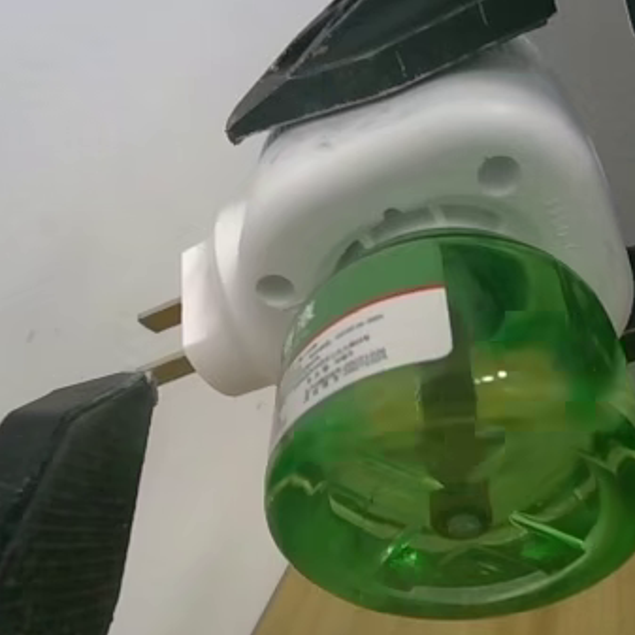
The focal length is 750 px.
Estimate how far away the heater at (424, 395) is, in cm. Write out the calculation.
Actual size ≈ 7.0 cm
Edge pixels: (320, 117), (506, 611)
Apparent size = sqrt((506 - 320)^2 + (611 - 117)^2) = 528 px
Distance from the camera = focal length * actual size / apparent size = 750 * 7.0 / 528 = 9.9 cm
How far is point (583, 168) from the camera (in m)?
0.093
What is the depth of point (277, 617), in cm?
37.2
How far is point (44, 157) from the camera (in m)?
0.244
